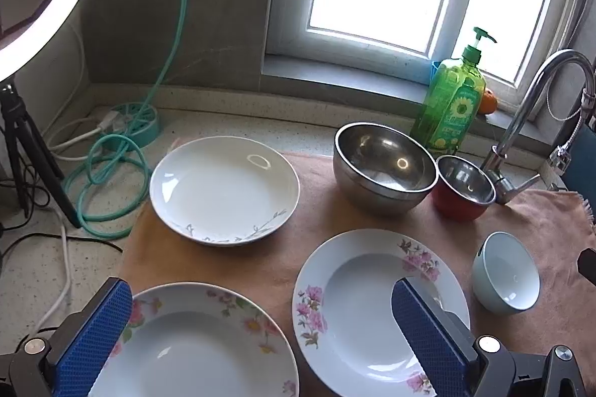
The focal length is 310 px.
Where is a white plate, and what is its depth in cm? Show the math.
Pixel: (225, 190)
Edge pixels: (149, 190), (300, 190)
Span in the image = 300 - 149 = 151 px
True span: about 17.0 cm
Distance from the camera = focal length * true span / span in the image = 310 * 17.0 / 151 = 34.9 cm
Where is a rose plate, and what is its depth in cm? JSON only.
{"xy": [193, 378], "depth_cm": 21.9}
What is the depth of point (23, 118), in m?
0.26
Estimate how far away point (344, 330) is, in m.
0.26
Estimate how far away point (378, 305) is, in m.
0.28
